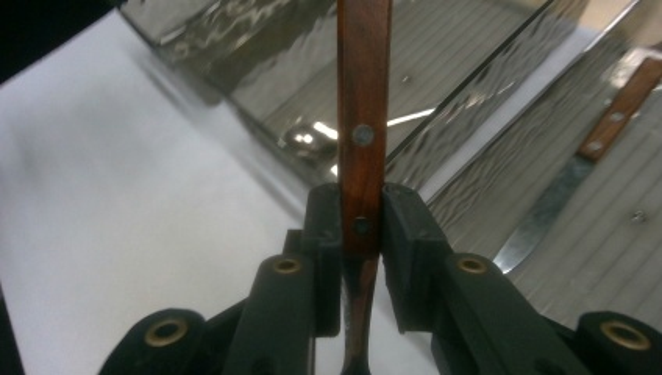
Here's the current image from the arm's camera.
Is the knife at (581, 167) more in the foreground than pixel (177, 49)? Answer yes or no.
yes
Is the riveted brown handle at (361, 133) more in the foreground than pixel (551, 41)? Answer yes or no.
yes
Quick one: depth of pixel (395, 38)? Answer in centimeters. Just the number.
31.8
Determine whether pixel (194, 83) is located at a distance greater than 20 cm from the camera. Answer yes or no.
yes
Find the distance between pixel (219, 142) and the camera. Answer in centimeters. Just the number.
30.9
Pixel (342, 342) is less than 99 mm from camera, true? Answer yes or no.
no
